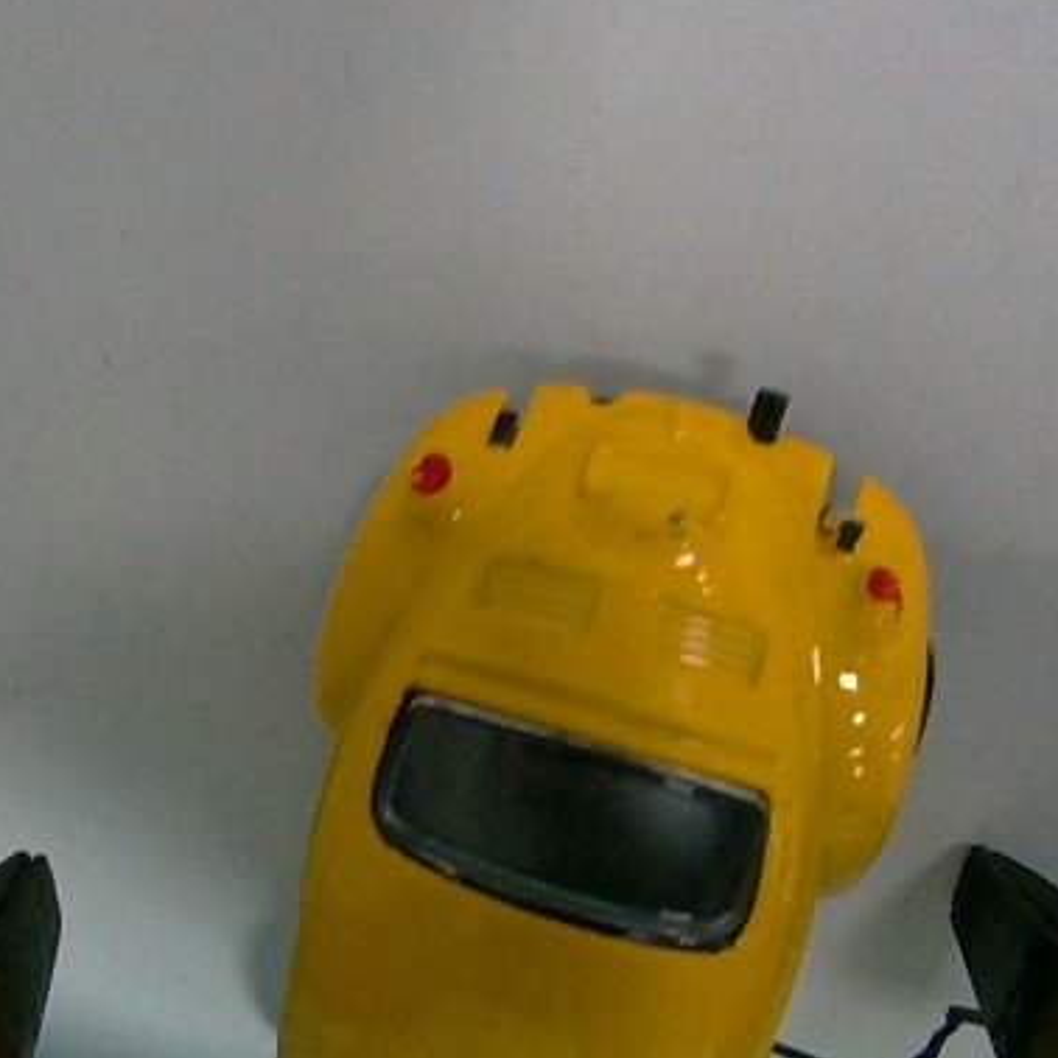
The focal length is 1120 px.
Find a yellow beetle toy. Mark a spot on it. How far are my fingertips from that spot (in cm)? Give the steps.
Where the fingertips would meet: at (486, 861), depth ≈ 10.2 cm
Yellow beetle toy: at (603, 863), depth ≈ 7.5 cm
Ahead = object depth − fingertip depth = 7.5 − 10.2 = -2.7 cm
Right of the fingertips ≈ 0.6 cm
Down from the fingertips ≈ -0.5 cm
Distance = √(ahead² + right² + down²) = √((-2.7)² + 0.6² + (-0.5)²) = 2.8 cm
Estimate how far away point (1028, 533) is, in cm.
8.8
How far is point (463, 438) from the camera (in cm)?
8.6
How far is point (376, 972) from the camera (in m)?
0.08
